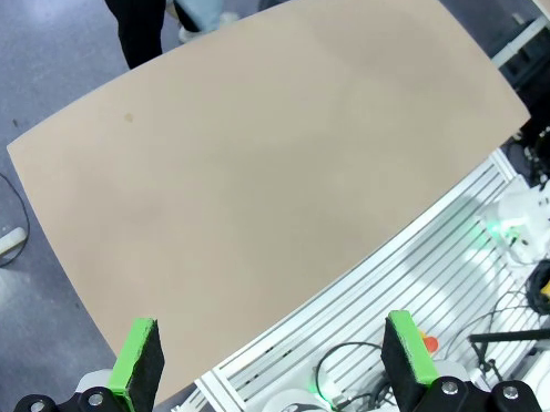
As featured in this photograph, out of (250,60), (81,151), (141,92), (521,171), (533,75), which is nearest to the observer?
(81,151)

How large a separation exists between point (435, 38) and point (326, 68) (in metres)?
0.371

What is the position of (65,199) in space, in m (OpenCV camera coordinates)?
(-0.402, -0.013, 0.705)

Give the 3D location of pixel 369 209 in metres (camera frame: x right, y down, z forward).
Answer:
(0.193, 0.008, 0.806)

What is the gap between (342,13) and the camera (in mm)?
946

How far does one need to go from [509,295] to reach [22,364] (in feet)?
5.885

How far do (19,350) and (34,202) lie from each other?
1.085 m

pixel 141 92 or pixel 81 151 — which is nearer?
pixel 81 151

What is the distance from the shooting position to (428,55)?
37.88 inches

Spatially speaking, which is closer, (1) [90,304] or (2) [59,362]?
(1) [90,304]

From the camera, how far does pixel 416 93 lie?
36.06 inches

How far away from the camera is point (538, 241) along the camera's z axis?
3.064ft

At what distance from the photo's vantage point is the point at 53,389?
1356mm

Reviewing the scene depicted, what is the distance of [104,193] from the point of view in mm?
722

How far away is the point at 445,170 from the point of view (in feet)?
2.853

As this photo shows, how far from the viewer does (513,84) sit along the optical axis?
203.0 centimetres

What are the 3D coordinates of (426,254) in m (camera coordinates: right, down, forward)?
(0.379, 0.119, 0.957)

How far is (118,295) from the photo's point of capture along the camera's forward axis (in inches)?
26.72

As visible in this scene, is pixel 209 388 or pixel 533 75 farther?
pixel 533 75

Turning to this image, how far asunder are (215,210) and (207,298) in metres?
0.164

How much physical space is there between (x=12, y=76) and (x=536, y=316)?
2414mm

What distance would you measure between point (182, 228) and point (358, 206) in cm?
35.0

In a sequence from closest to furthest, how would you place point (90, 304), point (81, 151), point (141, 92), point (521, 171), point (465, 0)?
point (90, 304) < point (81, 151) < point (141, 92) < point (521, 171) < point (465, 0)
